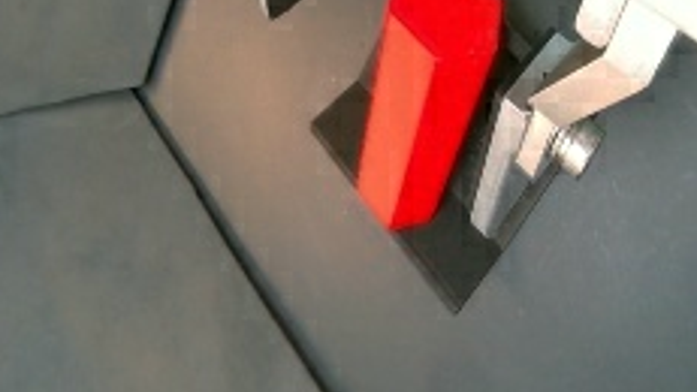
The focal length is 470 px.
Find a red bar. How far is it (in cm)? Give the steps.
Pixel: (445, 22)
Edge pixels: (376, 83), (473, 102)
Apparent size = √((473 - 376)² + (102 - 83)²) = 99 px
True size ≈ 4.2 cm
Depth = focal length × true size / apparent size = 470 × 4.2 / 99 = 19.9 cm
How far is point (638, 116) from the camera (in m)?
0.23
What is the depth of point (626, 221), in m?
0.24
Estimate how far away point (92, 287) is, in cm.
35.9
